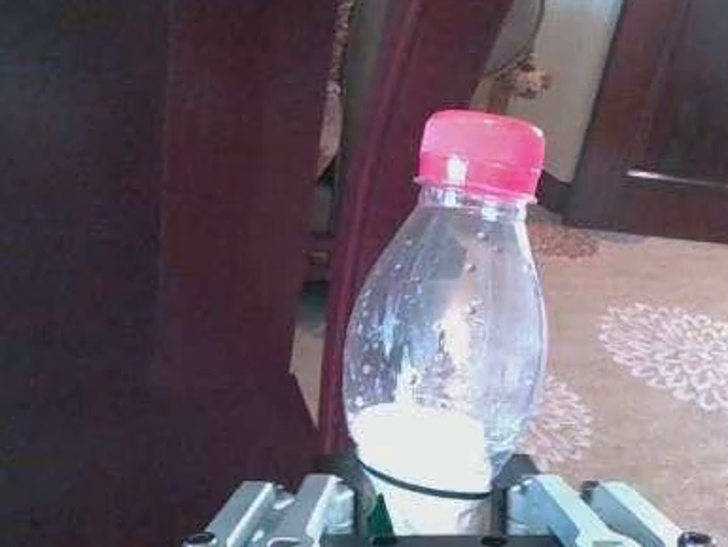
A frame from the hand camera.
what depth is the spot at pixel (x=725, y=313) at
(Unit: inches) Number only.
67.3
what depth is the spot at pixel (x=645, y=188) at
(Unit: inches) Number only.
81.0
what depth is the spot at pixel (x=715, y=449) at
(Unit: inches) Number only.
47.3
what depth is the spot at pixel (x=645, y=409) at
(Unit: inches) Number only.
50.3
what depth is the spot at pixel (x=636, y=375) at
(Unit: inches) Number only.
54.4
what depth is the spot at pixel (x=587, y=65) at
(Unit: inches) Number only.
80.1
